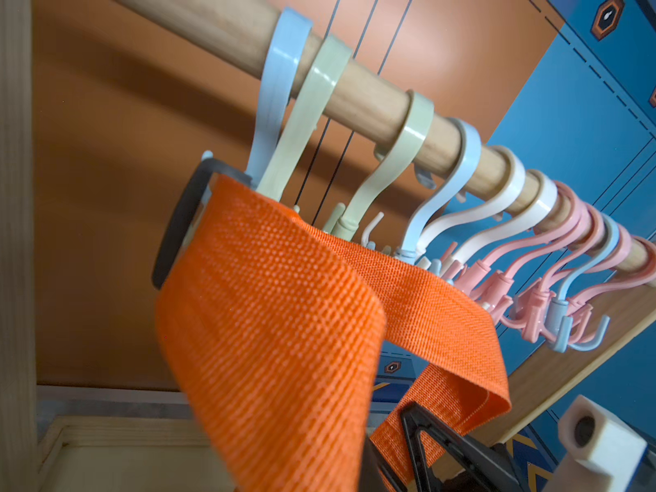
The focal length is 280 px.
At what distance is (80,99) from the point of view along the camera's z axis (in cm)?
28.5

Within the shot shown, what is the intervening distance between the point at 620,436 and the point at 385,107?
0.210 metres

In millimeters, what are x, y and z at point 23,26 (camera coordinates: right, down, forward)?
(-134, -91, 124)

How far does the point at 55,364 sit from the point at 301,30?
599mm

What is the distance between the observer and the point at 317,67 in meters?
0.123

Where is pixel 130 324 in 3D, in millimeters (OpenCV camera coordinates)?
(-308, 114, 442)

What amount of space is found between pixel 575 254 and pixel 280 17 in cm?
25.9

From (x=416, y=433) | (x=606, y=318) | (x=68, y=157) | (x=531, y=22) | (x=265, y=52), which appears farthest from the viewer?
(x=531, y=22)

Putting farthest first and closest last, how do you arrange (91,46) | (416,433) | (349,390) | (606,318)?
(91,46) → (606,318) → (416,433) → (349,390)

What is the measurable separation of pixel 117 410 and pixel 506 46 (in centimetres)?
77.9

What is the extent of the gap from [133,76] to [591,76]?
59.7cm

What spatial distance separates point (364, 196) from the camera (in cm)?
17.3

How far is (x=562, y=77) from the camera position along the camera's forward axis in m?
0.378

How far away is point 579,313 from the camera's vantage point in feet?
0.830

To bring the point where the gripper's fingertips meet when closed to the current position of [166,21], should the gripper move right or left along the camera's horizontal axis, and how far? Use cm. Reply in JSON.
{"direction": "left", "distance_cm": 6.9}

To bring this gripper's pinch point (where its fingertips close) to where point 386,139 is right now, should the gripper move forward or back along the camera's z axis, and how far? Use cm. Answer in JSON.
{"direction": "forward", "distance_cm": 5.6}

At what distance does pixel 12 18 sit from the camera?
11.7 cm

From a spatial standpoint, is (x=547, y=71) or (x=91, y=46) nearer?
(x=91, y=46)

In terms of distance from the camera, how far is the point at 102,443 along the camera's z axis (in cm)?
41.9

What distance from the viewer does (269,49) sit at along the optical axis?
117 millimetres

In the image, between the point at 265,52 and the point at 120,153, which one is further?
the point at 120,153

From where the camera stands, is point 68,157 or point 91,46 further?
point 68,157

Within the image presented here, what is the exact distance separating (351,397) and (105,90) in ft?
1.212

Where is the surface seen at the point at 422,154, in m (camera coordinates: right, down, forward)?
(0.055, -0.050, 0.157)

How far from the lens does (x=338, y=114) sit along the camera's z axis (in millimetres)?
140

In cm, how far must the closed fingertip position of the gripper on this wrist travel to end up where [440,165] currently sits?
13.2

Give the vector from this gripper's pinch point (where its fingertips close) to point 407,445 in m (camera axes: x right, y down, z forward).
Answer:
(0.054, 0.086, 0.103)
